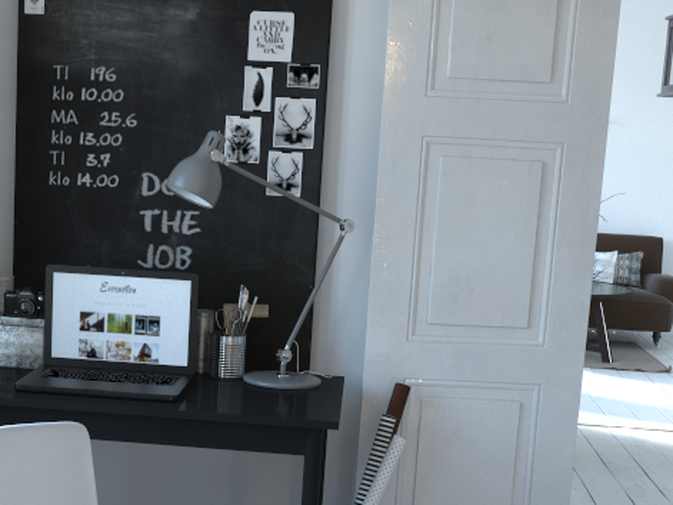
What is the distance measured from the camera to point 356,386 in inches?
157

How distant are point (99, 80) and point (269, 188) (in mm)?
688

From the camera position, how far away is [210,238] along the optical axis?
3907mm

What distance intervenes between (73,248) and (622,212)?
7.69m

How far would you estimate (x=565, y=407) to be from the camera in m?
3.90

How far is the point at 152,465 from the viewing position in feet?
13.2

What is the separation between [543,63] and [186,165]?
110 cm

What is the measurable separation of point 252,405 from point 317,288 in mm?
523

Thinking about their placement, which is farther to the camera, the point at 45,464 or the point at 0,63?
the point at 0,63

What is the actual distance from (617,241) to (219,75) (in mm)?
7329

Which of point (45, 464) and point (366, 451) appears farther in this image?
point (366, 451)

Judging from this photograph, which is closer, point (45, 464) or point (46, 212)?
point (45, 464)

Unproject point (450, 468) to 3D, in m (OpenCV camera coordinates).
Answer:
(0.35, 0.66, 3.87)

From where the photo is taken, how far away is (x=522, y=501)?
392 centimetres

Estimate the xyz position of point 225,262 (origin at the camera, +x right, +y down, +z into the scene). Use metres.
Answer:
(-0.34, 0.03, 3.91)

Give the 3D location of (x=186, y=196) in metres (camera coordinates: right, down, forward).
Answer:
(-0.42, -0.16, 3.54)

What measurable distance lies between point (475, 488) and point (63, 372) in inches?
51.5

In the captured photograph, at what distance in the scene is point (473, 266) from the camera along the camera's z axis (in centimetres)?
382

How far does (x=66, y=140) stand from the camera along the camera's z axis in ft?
12.8

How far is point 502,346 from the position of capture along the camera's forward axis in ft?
12.6

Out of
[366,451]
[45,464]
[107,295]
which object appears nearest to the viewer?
[45,464]

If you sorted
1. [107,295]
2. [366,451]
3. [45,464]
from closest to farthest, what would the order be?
[45,464]
[107,295]
[366,451]

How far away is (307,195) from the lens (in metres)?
3.89
